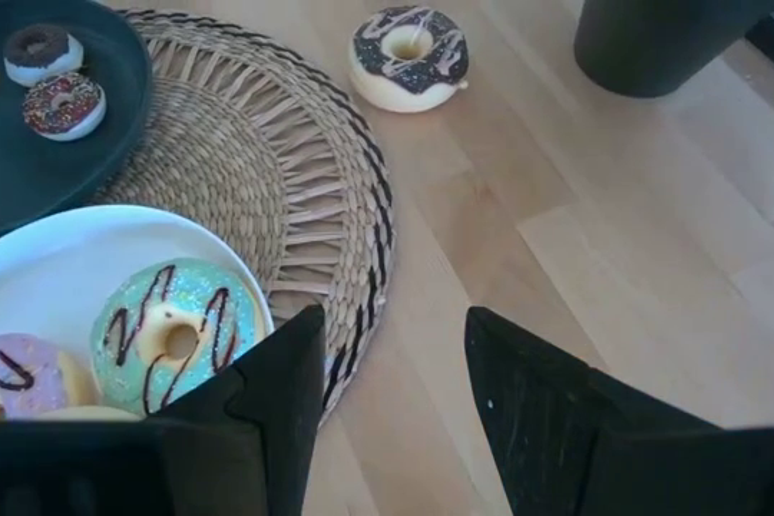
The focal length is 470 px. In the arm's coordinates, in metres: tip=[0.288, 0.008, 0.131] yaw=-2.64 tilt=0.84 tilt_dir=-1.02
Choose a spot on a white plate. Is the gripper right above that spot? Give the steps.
White plate: at (33, 285)
Going straight down, the gripper lands at: (392, 420)
Offset right in the image ≈ -0.197 m
Offset up in the image ≈ 0.069 m
Image right, in the arm's axes = (cos(yaw), sin(yaw)) = (cos(-2.64), sin(-2.64)) = (-0.877, -0.481)
Image up, in the arm's axes = (-sin(yaw), cos(yaw)) = (0.481, -0.877)
Move = offset right × image right + offset up × image up = -0.197 × (-0.877, -0.481) + 0.069 × (0.481, -0.877) = (0.206, 0.034) m
Target = tip + move = (0.288, 0.008) + (0.206, 0.034) = (0.494, 0.042) m
Length of the move = √(0.206² + 0.034²) = 0.209 m
Lined up (within 0.02 m)? 0.209 ≥ 0.02, so no
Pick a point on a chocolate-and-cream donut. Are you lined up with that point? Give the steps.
Chocolate-and-cream donut: at (409, 49)
Going straight down, the gripper lands at: (392, 420)
Offset right in the image ≈ 0.019 m
Offset up in the image ≈ 0.232 m
Image right, in the arm's axes = (cos(yaw), sin(yaw)) = (cos(-2.64), sin(-2.64)) = (-0.877, -0.481)
Image up, in the arm's axes = (-sin(yaw), cos(yaw)) = (0.481, -0.877)
Move = offset right × image right + offset up × image up = 0.019 × (-0.877, -0.481) + 0.232 × (0.481, -0.877) = (0.095, -0.213) m
Target = tip + move = (0.288, 0.008) + (0.095, -0.213) = (0.383, -0.205) m
Length of the move = √(0.095² + (-0.213)²) = 0.233 m
Lined up (within 0.02 m)? 0.233 ≥ 0.02, so no
